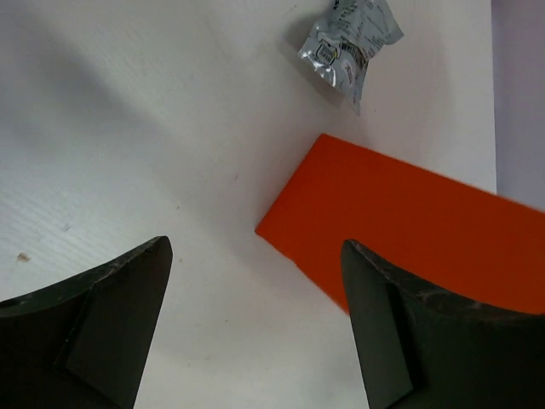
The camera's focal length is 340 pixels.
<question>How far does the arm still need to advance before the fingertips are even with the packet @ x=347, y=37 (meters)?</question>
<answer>0.174</answer>
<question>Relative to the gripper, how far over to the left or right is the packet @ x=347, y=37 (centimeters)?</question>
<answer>6.5 to the right</answer>
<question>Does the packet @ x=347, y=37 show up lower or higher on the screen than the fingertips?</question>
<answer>higher</answer>
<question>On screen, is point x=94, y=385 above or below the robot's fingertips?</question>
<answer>below</answer>
